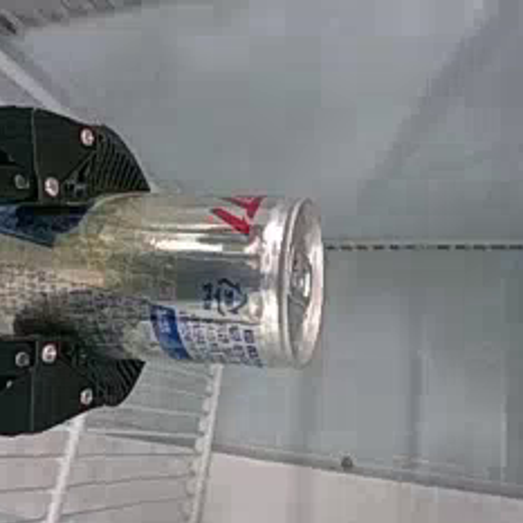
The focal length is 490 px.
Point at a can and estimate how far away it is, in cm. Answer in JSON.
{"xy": [176, 277], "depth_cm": 13.1}
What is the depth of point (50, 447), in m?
0.494
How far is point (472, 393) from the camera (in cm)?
40.3
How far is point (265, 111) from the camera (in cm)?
26.7
